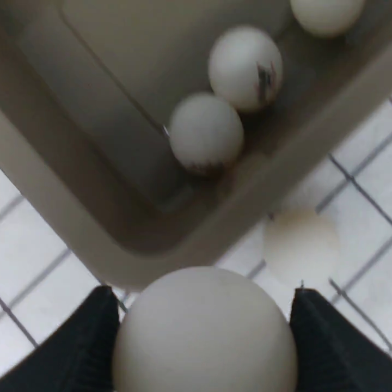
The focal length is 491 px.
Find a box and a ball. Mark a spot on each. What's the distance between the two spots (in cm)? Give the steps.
Box: pixel (134, 95), depth ≈ 27.6 cm
Ball: pixel (205, 338), depth ≈ 9.6 cm
Difference in the image plane ≈ 9.4 cm
Depth difference = 27.6 - 9.6 = 18.0 cm
Total distance = √(difference in the image plane² + depth difference²) = √(9.4² + 18.0²) = 20.3 cm
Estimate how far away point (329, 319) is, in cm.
9.8
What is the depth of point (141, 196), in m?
0.27
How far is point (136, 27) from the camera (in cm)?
28.1
